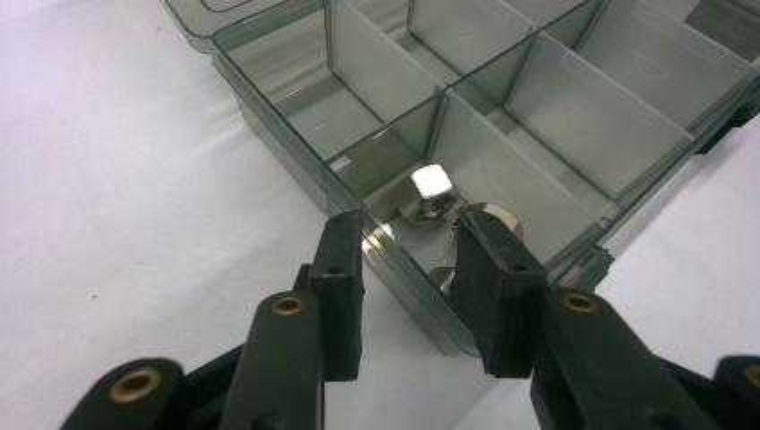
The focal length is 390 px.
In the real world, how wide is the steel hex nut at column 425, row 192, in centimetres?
2.0
